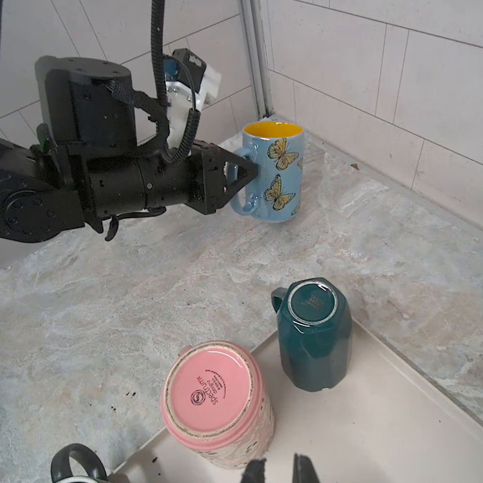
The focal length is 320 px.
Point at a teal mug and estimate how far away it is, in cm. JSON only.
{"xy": [312, 308], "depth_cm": 30.6}
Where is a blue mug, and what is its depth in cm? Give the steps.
Pixel: (273, 140)
Opposite edges: (263, 219), (274, 121)
Span in the image = √((274 - 263)² + (219 - 121)²) = 99 px
Real span ≈ 13.4 cm
Depth = focal length · real span / span in the image = 320 · 13.4 / 99 = 43.3 cm
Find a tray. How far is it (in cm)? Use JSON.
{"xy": [412, 467], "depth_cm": 32.3}
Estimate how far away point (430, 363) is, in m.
0.380
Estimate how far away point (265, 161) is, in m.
0.431
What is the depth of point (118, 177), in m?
0.316
